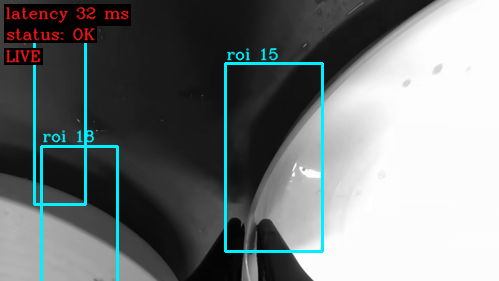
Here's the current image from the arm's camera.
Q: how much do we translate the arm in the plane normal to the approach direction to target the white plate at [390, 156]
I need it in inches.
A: 2.1 to the right / 1.0 up
